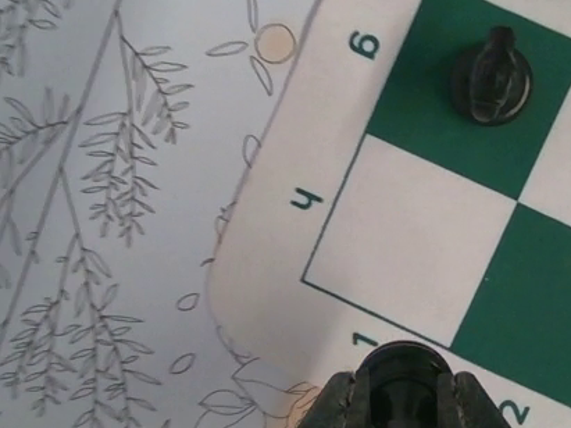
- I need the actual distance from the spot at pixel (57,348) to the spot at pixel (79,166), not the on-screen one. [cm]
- Approx. 4.6 centimetres
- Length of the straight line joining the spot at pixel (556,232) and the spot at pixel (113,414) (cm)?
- Approx. 11.6 centimetres
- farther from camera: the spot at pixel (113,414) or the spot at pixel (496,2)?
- The spot at pixel (113,414)
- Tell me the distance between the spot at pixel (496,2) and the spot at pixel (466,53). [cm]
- Approx. 1.4 centimetres
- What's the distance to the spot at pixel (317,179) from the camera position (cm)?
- Approx. 13.8 centimetres
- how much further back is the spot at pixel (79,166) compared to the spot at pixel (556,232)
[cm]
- Approx. 2.9 centimetres
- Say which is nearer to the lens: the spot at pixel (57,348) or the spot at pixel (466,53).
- The spot at pixel (466,53)
